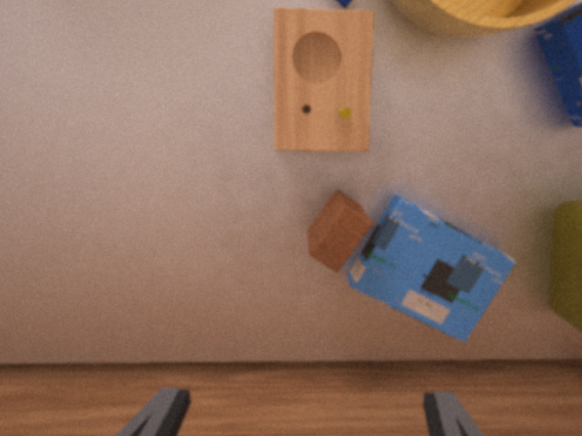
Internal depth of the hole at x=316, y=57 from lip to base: 7 millimetres
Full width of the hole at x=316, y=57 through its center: 29 millimetres
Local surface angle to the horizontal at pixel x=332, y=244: 0°
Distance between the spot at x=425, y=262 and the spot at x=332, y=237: 81 millimetres
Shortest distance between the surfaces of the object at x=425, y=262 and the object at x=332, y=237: 18 millimetres
